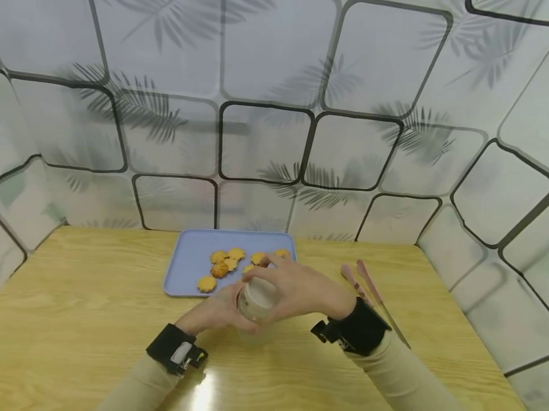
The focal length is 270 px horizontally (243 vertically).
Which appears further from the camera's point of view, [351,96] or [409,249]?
[409,249]

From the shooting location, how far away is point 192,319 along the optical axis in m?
0.439

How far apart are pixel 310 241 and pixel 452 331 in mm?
379

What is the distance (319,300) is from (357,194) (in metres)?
0.407

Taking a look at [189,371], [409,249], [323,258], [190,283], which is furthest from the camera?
[409,249]

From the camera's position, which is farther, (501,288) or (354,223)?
(354,223)

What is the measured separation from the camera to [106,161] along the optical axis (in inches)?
22.92

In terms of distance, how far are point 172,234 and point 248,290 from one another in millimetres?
368

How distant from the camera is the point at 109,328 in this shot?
50.0cm

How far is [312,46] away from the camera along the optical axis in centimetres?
47.8

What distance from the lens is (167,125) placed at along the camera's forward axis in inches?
21.70

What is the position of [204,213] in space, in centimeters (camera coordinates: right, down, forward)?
(-17.8, 2.3, 70.0)

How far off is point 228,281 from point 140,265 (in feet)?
0.679

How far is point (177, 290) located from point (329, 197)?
42.6 centimetres

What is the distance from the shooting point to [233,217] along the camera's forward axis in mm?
716

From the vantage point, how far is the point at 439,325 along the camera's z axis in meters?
0.598

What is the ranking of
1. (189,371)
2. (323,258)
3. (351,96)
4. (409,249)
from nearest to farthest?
(189,371), (351,96), (323,258), (409,249)

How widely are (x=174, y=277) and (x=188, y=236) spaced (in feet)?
0.420

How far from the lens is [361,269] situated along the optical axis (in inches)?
26.48

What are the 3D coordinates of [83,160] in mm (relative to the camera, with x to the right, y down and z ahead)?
(-399, -103, 570)

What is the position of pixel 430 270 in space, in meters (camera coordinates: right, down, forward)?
(0.414, 0.191, 0.732)

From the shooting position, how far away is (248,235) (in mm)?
733

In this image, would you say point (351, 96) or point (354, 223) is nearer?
point (351, 96)
